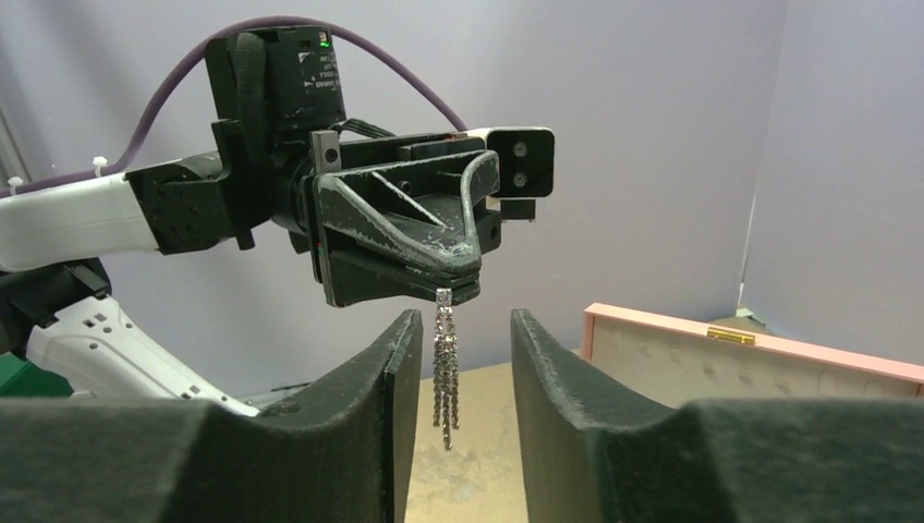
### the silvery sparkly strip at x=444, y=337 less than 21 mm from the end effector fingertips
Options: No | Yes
Yes

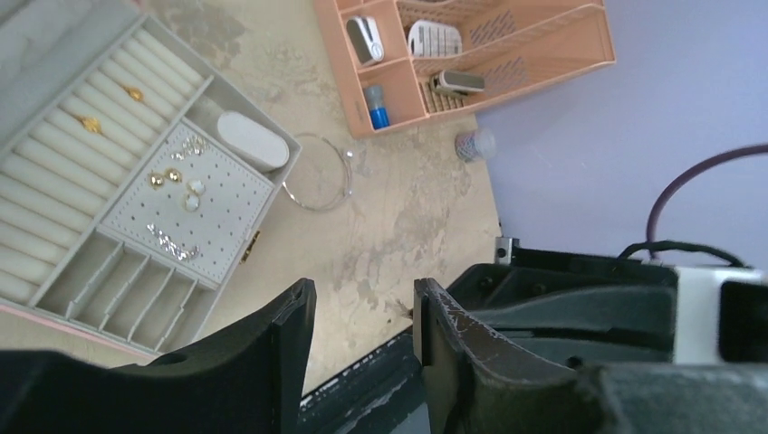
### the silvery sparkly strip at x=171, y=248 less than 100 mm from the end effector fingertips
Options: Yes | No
No

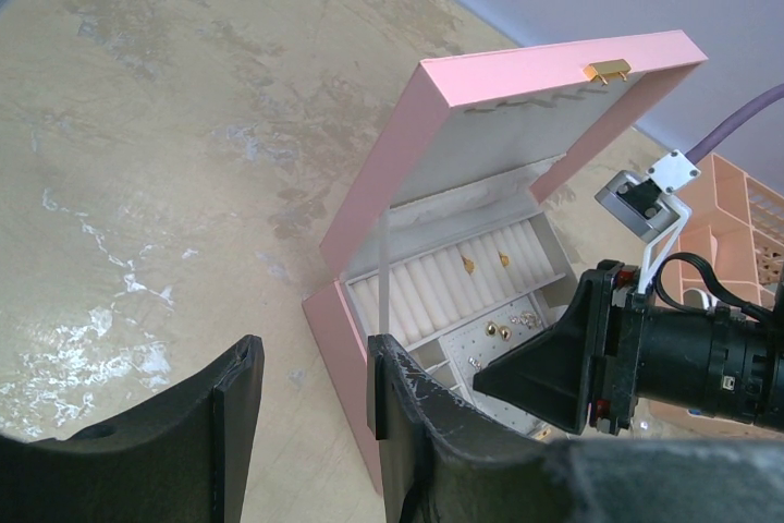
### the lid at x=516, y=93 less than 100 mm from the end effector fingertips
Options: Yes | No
No

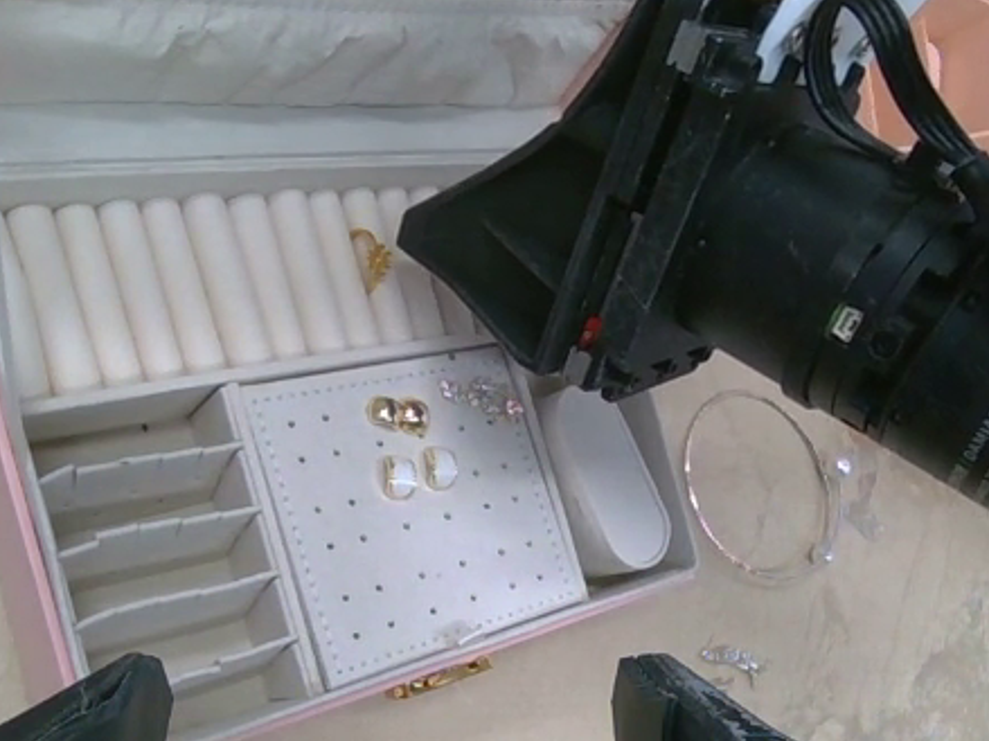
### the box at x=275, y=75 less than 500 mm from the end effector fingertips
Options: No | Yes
Yes

